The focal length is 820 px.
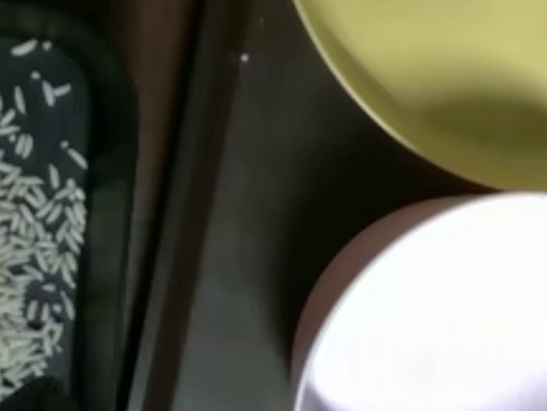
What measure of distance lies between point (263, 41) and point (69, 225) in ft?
0.24

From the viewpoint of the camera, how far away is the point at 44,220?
0.749 feet

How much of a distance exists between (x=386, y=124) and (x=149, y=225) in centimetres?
7.3

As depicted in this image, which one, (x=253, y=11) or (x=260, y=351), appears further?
(x=260, y=351)

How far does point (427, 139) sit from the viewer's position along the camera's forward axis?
0.24m

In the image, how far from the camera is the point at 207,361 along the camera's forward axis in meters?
0.25

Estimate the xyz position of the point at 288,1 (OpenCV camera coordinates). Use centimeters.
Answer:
(0.4, -5.9, 23.1)

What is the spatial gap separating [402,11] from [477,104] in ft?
0.13

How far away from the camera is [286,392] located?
25.6cm

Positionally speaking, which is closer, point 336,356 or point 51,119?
point 51,119

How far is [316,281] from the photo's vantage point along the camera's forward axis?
0.25 metres

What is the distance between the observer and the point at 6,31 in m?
0.21

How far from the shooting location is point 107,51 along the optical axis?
8.75 inches

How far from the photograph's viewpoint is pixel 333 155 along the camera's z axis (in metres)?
0.24

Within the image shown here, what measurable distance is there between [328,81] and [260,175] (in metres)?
0.03

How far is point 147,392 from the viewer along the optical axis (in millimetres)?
246

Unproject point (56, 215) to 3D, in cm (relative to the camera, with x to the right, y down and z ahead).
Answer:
(-5.9, 0.2, 22.9)

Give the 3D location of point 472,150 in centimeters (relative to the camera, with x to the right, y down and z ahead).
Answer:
(6.2, -1.7, 25.1)

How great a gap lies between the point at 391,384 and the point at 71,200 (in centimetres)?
11.5

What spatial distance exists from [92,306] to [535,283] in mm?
139
